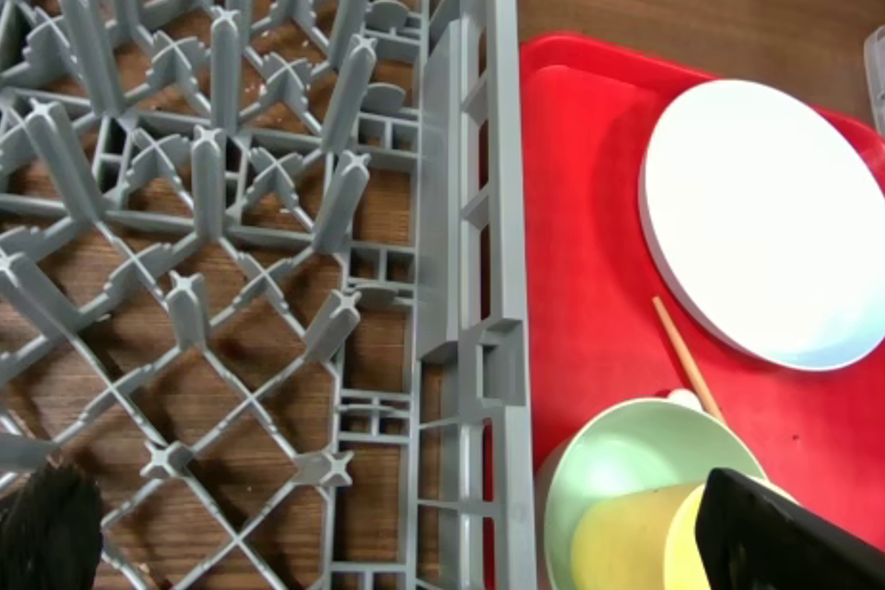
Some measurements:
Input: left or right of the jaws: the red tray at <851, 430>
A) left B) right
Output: B)
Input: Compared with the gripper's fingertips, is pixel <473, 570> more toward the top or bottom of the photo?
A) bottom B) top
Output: A)
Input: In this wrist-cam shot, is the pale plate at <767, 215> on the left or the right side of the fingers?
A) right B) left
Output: A)
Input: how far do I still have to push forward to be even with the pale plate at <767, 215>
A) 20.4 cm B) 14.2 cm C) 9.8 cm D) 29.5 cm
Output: D)
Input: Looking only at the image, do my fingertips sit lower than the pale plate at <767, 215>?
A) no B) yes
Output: B)
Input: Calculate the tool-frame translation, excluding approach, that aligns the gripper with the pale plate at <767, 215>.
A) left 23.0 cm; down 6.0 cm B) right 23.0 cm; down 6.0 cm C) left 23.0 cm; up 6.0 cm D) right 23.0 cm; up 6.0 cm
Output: B)
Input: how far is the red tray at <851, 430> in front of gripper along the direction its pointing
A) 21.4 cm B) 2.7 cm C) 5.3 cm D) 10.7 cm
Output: A)
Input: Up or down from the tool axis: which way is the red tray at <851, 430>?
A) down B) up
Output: A)
